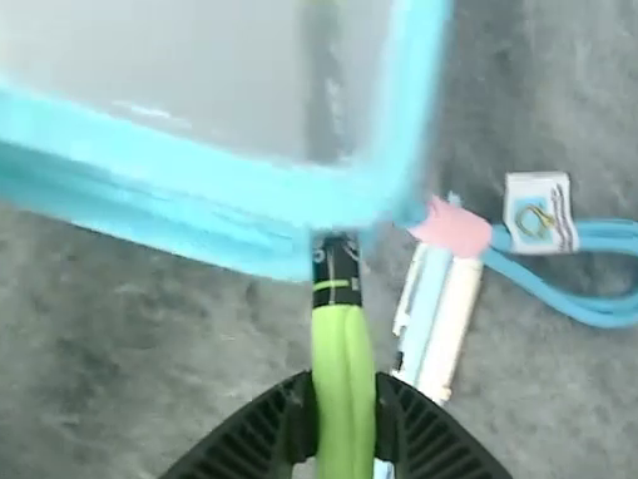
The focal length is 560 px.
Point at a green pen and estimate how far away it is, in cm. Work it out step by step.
Location: (344, 428)
Edges: (311, 372), (375, 370)
Size in the image = √((375 - 311)² + (372 - 370)²) = 64 px
Physical size ≈ 1.5 cm
Depth = focal length × physical size / size in the image = 560 × 1.5 / 64 = 13.1 cm
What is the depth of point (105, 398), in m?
0.233
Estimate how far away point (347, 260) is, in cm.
13.4
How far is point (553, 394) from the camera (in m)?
0.239
